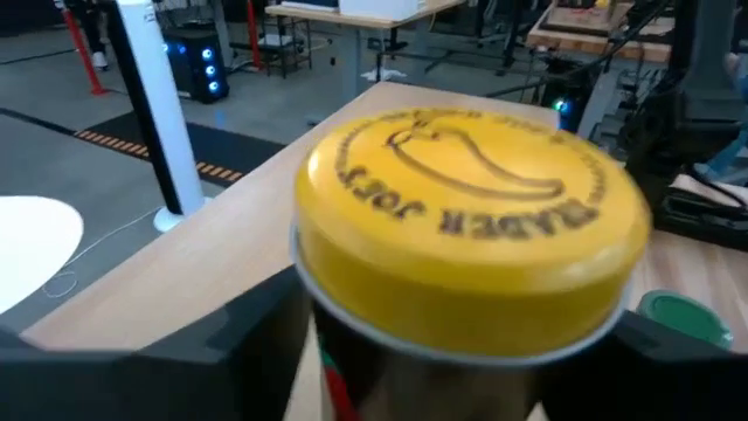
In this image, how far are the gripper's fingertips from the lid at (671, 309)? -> Approx. 20.4 centimetres
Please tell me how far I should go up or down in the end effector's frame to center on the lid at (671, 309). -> 7.4 centimetres down
